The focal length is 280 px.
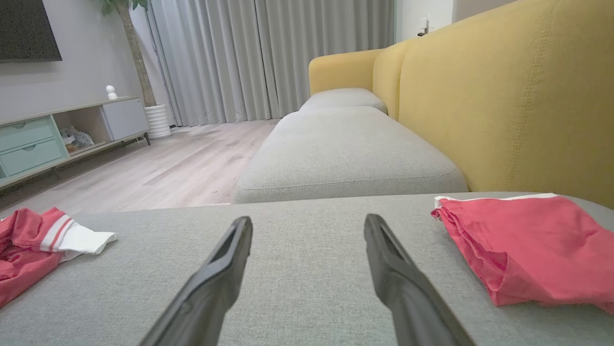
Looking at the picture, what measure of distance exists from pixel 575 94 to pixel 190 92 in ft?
12.954

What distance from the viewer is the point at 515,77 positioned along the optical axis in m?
0.513

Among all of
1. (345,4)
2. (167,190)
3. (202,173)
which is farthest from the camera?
(345,4)

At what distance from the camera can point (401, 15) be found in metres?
2.896

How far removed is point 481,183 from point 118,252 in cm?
68.4

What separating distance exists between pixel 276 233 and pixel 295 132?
67.9 cm

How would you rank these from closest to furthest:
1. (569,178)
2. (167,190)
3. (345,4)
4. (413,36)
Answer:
(569,178)
(167,190)
(413,36)
(345,4)

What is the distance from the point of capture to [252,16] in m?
3.411

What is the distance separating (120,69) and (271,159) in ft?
10.348

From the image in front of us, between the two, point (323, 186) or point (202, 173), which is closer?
point (323, 186)

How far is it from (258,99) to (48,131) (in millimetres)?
2252

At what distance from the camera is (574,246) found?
0.793 ft

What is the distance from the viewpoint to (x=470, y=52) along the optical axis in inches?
27.04

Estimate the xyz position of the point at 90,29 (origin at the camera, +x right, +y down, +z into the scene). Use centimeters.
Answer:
(-206.7, -137.3, 271.0)

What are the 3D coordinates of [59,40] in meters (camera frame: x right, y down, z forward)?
(-2.109, -1.131, 2.386)

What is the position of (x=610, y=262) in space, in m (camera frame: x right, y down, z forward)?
(0.249, 0.072, 0.212)

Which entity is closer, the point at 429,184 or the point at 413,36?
the point at 429,184

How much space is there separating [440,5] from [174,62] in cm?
314.3

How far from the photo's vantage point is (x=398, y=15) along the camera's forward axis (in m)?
3.011

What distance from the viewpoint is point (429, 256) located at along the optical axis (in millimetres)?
279

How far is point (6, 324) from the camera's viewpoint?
239 millimetres

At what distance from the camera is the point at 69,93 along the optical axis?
8.021ft

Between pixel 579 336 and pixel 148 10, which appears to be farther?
pixel 148 10
